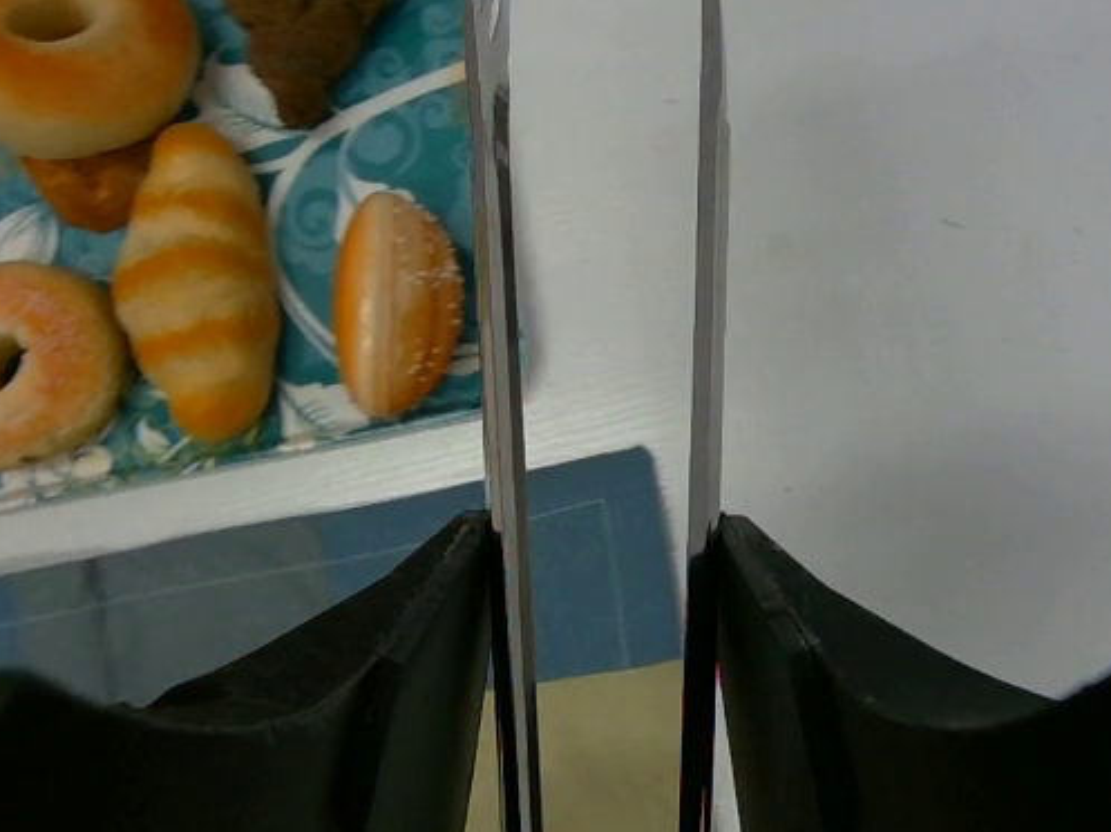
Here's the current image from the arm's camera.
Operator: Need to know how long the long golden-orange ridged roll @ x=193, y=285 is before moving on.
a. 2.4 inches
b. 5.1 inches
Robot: b
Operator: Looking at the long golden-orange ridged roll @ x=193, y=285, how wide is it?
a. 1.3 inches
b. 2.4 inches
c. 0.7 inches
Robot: b
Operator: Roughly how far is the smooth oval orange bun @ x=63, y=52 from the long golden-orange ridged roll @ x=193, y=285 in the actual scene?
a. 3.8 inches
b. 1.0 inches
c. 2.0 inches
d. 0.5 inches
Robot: a
